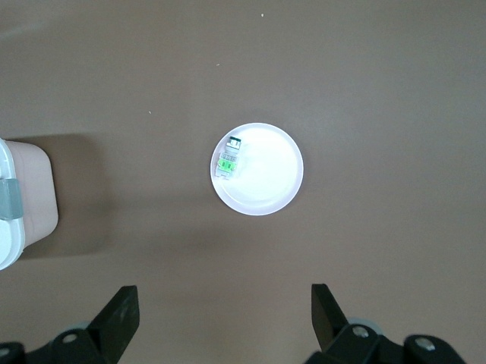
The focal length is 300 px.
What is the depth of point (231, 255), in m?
0.62
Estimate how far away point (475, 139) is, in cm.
58.3
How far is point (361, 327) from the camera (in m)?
0.10
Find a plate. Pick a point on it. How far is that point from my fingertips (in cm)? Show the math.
Where the fingertips would meet: at (225, 290), depth ≈ 16.4 cm
Plate: at (266, 181), depth ≈ 60.1 cm
Ahead = object depth - fingertip depth = 60.1 - 16.4 = 43.7 cm
Right of the fingertips ≈ 5.4 cm
Down from the fingertips ≈ -6.3 cm
Straight-line distance = √(ahead² + right² + down²) = √(43.7² + 5.4² + (-6.3)²) = 44.5 cm
